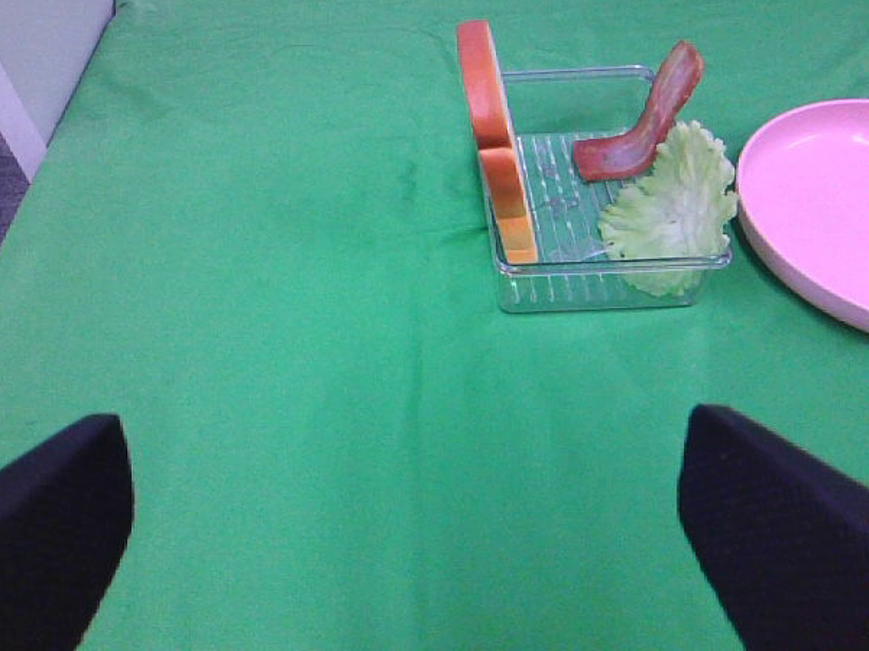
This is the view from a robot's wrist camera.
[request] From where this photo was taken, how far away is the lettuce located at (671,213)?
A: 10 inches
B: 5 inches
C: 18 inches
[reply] C: 18 inches
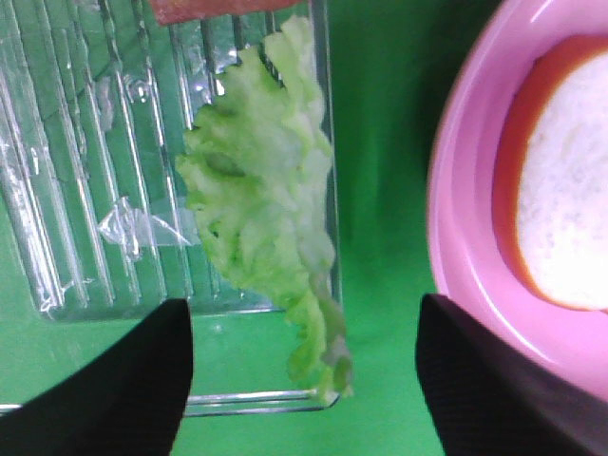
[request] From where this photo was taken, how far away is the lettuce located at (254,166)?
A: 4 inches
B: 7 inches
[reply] B: 7 inches
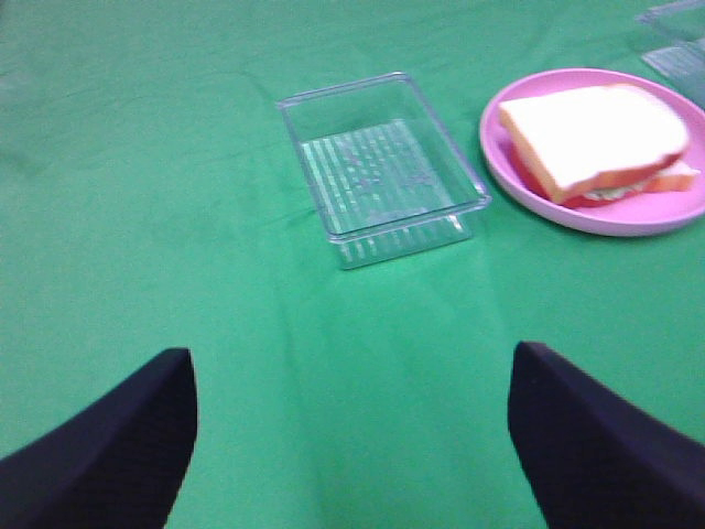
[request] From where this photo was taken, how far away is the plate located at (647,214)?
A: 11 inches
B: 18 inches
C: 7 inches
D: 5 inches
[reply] B: 18 inches
